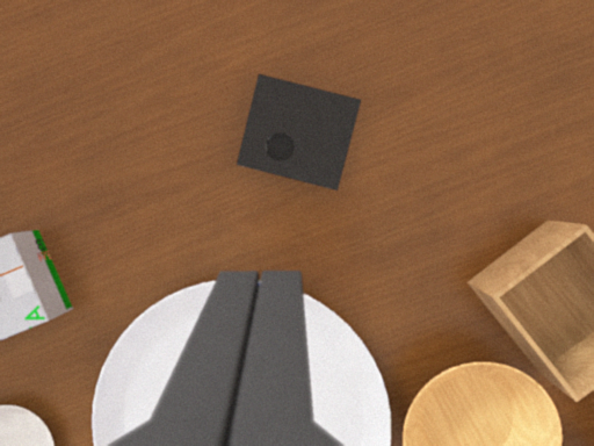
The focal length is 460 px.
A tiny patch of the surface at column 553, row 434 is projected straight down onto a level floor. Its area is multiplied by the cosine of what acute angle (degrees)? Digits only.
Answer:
62
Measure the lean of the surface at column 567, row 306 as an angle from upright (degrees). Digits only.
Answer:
90
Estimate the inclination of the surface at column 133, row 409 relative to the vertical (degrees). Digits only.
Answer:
90
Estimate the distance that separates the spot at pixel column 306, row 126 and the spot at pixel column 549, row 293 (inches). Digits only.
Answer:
8
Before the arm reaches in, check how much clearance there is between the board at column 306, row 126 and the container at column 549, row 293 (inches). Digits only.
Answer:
4
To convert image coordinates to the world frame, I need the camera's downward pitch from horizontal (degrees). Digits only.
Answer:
86
